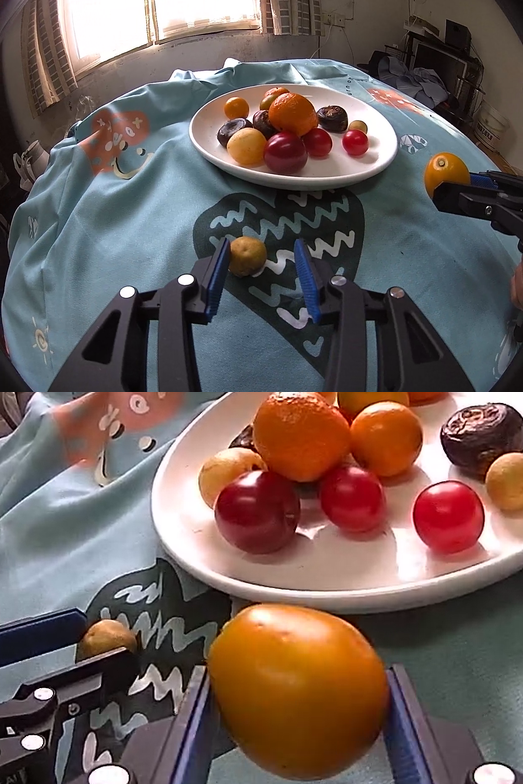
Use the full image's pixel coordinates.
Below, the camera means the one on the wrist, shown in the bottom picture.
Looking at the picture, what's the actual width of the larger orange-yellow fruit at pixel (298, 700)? 3.6 centimetres
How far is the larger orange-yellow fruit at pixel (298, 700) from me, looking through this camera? 9.9 centimetres
